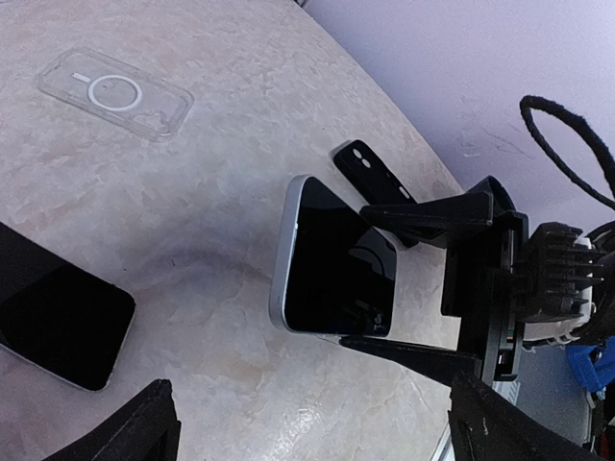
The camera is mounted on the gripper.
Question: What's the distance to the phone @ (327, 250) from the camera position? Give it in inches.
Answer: 6.3

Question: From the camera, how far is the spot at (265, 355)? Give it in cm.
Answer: 24.3

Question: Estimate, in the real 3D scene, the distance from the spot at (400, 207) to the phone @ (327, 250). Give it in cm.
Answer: 6.1

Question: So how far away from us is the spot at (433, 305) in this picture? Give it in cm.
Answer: 38.8

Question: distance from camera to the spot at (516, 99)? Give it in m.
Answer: 0.543

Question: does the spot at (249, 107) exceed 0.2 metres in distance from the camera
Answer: Yep

